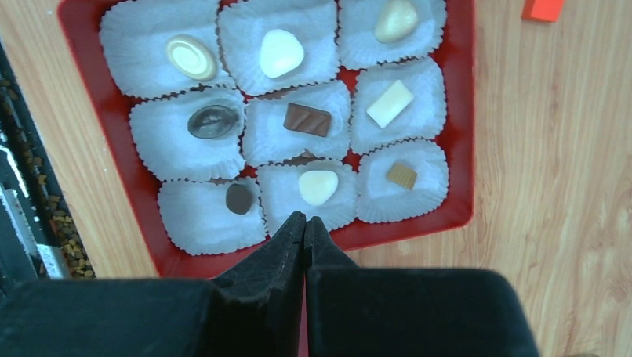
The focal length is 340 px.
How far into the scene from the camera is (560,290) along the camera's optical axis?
15.15 inches

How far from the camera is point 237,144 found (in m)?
0.274

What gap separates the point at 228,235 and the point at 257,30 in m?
0.171

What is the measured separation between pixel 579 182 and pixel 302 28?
1.035 feet

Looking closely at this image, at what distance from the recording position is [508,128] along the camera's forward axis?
1.016ft

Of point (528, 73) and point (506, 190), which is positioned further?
point (506, 190)

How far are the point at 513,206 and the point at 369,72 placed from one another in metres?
0.208

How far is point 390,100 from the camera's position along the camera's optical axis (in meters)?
0.274

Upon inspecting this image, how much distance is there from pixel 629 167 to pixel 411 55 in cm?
27.3

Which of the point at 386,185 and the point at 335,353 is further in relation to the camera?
the point at 386,185

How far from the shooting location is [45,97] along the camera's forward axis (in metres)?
0.255

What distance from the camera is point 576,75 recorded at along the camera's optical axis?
300mm

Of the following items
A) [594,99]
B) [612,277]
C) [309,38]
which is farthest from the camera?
[612,277]

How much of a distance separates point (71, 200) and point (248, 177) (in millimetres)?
151

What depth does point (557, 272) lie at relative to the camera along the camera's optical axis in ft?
1.231

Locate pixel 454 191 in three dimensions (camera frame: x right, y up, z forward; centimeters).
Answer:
(12.1, -1.1, 29.2)

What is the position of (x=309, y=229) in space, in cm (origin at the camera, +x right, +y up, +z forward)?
(-0.2, -1.9, 12.4)

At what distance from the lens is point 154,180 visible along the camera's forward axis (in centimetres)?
26.8

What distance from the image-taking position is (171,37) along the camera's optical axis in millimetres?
244

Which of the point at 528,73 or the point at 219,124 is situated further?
the point at 528,73

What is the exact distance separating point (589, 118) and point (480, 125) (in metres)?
0.111

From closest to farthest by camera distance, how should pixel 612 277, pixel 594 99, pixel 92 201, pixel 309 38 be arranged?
1. pixel 309 38
2. pixel 92 201
3. pixel 594 99
4. pixel 612 277

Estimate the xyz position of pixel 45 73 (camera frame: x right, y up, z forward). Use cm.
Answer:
(-20.2, 7.9, 25.0)
